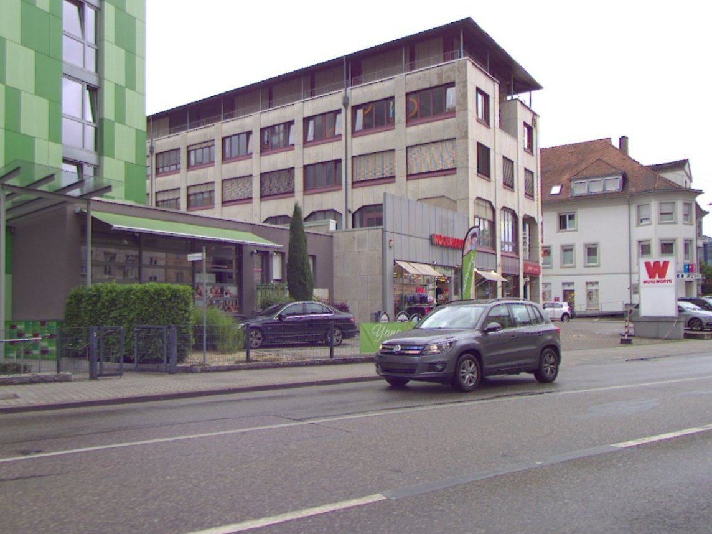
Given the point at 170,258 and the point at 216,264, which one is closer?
the point at 216,264

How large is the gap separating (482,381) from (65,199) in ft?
37.9

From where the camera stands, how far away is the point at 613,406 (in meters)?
8.73

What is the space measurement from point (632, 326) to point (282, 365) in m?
21.6

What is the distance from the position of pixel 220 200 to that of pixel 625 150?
42.5 metres

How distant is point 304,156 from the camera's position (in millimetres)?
39959

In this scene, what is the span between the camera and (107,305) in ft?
48.3

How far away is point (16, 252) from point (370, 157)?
24.4 m

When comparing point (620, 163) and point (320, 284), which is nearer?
point (320, 284)

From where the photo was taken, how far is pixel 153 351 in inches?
543

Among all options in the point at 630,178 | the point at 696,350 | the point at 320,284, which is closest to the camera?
the point at 696,350

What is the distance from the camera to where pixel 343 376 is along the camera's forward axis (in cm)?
1263

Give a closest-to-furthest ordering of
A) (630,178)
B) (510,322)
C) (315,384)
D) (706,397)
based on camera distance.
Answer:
(706,397) → (315,384) → (510,322) → (630,178)

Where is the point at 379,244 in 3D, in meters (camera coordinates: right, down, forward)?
(0.91, -0.91, 26.52)

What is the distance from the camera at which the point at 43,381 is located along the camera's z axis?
35.4ft

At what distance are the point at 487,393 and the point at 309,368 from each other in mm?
4540

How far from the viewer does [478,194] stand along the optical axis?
3664 cm

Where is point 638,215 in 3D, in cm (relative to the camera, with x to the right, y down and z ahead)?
(2572, -453, 6110)

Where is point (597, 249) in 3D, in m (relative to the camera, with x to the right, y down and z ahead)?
(22.64, -1.57, 62.40)

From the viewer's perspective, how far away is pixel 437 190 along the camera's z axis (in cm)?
3529

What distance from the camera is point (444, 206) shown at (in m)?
32.1

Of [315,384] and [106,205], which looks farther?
[106,205]

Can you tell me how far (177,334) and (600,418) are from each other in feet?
32.0
